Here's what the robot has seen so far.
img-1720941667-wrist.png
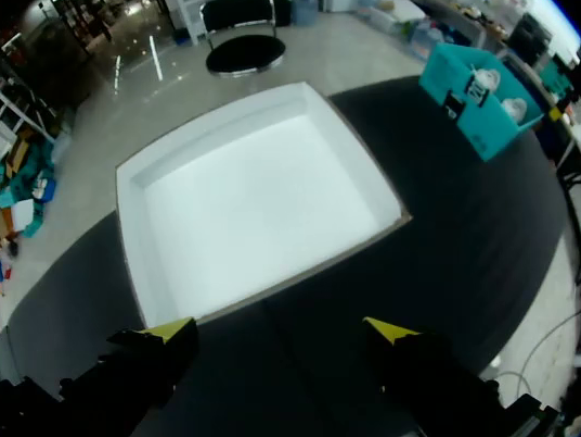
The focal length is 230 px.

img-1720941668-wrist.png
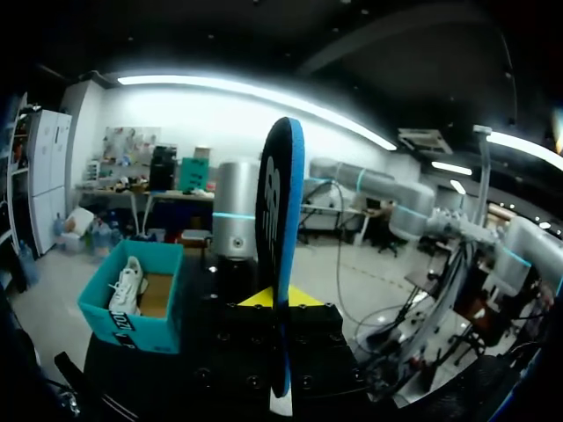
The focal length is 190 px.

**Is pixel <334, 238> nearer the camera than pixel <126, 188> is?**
No.

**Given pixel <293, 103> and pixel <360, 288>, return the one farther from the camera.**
Pixel <293, 103>.

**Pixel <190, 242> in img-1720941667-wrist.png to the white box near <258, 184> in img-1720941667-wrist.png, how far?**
15.5 centimetres.

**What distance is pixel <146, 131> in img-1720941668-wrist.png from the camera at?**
220.6 centimetres.

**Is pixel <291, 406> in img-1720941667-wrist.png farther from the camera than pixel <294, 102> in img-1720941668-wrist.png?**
No.

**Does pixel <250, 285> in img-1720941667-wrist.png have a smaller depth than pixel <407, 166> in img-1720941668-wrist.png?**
Yes.

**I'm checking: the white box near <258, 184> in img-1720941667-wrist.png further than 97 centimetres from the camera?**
No.

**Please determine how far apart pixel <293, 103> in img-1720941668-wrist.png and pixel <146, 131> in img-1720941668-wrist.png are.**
250.7 centimetres.

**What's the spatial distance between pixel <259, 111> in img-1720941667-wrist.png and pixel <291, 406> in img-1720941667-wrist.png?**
51.3 centimetres.

